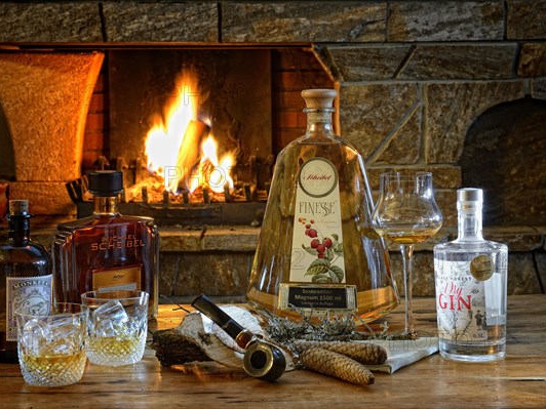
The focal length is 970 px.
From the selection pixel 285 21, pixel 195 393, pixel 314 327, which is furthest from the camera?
pixel 285 21

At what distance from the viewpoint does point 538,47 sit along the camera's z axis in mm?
2864

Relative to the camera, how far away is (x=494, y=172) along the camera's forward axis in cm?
304

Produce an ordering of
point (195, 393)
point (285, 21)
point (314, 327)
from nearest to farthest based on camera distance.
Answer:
point (195, 393)
point (314, 327)
point (285, 21)

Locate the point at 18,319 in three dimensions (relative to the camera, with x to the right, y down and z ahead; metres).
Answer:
(-0.30, 0.14, 1.15)

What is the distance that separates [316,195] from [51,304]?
0.42 meters

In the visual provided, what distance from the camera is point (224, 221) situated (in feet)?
10.1

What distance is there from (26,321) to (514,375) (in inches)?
22.9

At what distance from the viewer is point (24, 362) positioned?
1.14 meters

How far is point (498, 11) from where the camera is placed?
2.84 m

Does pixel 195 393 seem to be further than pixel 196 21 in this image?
No

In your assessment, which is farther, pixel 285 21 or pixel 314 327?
pixel 285 21

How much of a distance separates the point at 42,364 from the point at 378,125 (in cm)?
191

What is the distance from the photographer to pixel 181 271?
2904 mm

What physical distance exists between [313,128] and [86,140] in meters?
1.92

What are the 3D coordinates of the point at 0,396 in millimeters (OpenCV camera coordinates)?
(-309, 218, 1100)

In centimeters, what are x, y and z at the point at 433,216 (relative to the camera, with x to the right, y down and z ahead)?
(21, 2, 129)

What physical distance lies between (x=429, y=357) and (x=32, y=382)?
49 centimetres

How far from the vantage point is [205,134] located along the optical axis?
317 cm

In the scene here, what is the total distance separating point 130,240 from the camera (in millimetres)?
1425

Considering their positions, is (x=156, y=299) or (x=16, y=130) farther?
(x=16, y=130)

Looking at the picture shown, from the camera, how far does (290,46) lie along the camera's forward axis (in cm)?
291

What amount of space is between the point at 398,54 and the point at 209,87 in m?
0.65
